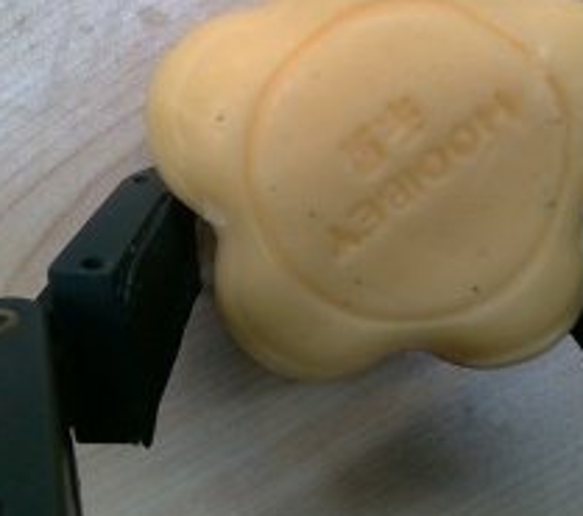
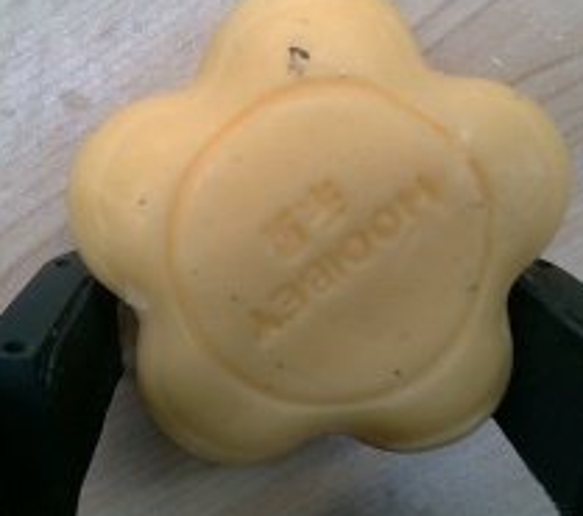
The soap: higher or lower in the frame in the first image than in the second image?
Higher
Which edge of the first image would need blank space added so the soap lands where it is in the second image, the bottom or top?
Top
